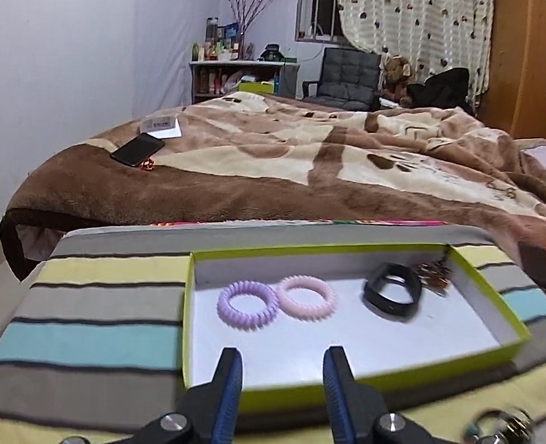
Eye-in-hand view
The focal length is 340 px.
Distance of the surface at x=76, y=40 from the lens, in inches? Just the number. 51.2
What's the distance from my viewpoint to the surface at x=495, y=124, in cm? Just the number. 184.2
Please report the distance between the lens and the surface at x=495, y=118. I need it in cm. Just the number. 184.1
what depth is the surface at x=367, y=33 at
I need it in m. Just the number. 2.241
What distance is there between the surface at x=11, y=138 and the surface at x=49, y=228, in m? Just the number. 0.874
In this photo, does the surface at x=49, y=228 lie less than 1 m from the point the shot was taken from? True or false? True.
